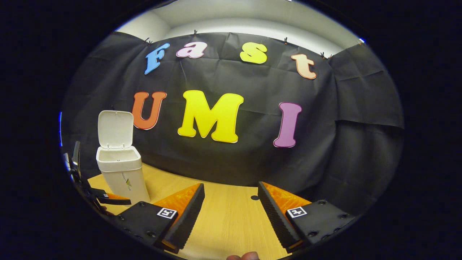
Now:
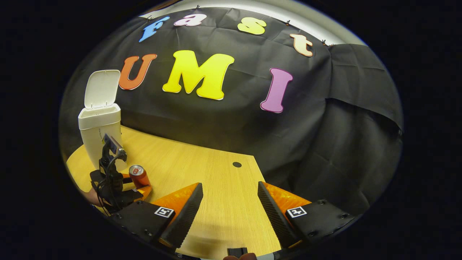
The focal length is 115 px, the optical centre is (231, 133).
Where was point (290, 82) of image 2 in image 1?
[299, 113]
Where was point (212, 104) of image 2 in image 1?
[227, 147]
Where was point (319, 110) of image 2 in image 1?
[330, 134]
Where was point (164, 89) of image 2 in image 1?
[179, 132]
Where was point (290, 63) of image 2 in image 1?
[297, 92]
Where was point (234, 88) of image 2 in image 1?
[247, 129]
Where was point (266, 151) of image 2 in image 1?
[283, 182]
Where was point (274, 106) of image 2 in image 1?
[287, 141]
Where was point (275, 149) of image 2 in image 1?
[292, 180]
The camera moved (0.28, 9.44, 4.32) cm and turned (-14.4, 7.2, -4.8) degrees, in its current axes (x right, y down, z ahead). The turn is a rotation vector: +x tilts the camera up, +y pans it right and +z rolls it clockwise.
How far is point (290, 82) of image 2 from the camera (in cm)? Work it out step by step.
Same point in image 1: (299, 113)
Lens distortion: too large to triangulate
Depth by eye ≈ 58.8 cm
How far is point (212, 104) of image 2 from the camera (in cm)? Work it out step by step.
Same point in image 1: (227, 147)
Lens distortion: too large to triangulate
Depth by eye ≈ 61.2 cm
